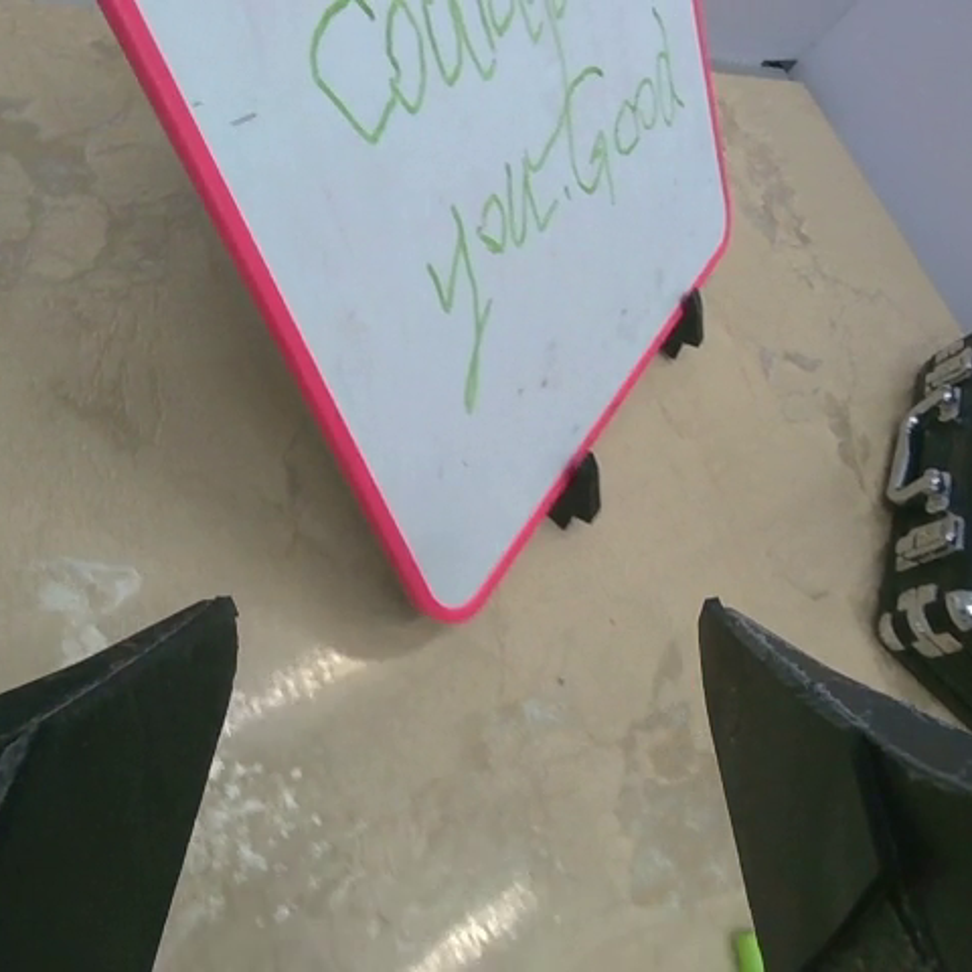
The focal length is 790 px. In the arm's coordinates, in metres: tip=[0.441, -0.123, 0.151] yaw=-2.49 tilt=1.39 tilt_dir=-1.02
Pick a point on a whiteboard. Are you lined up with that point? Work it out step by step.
Whiteboard: at (462, 193)
Where the gripper would land if lowered vertically: (272, 758)
Gap right in the picture ~ 0.013 m
Gap up in the picture ~ 0.171 m
Picture right, in the arm's axes = (cos(yaw), sin(yaw)) = (cos(-2.49), sin(-2.49)) = (-0.795, -0.606)
Picture up, in the arm's axes = (-sin(yaw), cos(yaw)) = (0.606, -0.795)
Move = gap right * picture right + gap up * picture up = 0.013 * (-0.795, -0.606) + 0.171 * (0.606, -0.795) = (0.093, -0.144) m
Target = tip + move = (0.441, -0.123) + (0.093, -0.144) = (0.534, -0.267) m
Distance to move = sqrt(0.093**2 + (-0.144)**2) = 0.171 m
Lined up (within 0.02 m)? 0.171 >= 0.02, so no
